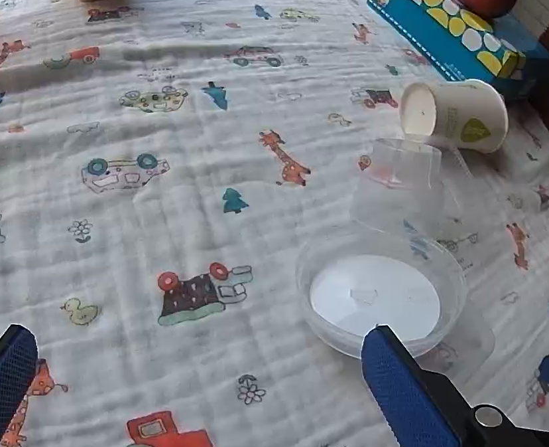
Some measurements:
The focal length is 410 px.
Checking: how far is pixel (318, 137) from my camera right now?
Roughly 30.7cm from the viewpoint.
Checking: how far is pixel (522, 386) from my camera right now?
Roughly 23.6cm from the viewpoint.
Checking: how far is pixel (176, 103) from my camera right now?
Roughly 28.3cm from the viewpoint.
